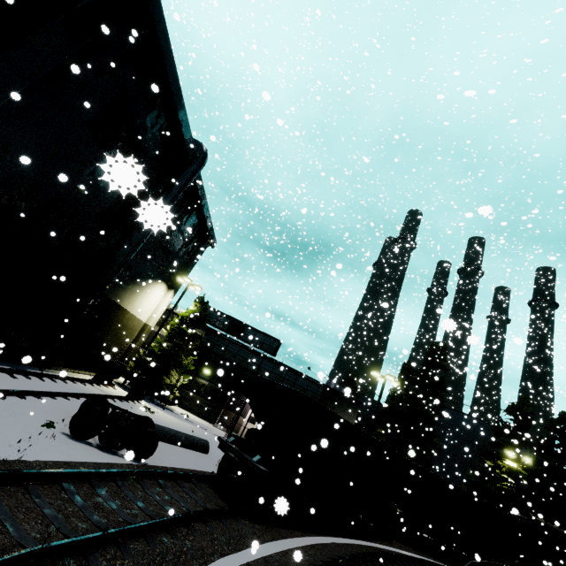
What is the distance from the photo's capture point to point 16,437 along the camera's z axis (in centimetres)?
748

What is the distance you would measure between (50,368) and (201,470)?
36.2ft

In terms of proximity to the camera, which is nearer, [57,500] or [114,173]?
[114,173]

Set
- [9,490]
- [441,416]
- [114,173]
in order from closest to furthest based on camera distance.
[114,173]
[9,490]
[441,416]

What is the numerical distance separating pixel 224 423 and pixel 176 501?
21.5 m

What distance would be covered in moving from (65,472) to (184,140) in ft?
57.6

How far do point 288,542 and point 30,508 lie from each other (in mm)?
7964

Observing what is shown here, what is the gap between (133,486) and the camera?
7.70m

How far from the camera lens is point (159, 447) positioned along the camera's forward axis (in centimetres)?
1240

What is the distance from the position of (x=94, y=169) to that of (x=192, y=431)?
54.1ft

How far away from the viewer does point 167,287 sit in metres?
26.7

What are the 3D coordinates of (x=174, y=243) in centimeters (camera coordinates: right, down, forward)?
(-940, -341, 2455)

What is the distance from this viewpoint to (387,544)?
15539 mm

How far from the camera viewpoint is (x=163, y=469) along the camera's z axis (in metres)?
10.1

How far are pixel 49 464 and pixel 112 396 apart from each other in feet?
33.3

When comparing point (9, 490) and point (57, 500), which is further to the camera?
point (57, 500)

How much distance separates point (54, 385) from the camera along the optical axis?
1327cm

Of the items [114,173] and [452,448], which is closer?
[114,173]

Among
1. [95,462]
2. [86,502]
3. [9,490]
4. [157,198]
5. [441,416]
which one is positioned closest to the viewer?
[9,490]

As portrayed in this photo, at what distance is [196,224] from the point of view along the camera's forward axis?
2655 cm

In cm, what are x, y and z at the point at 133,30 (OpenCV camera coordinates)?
(-354, -597, 669)

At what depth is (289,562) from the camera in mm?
8055

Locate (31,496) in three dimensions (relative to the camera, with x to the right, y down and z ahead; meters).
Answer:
(-4.81, 4.08, 5.41)
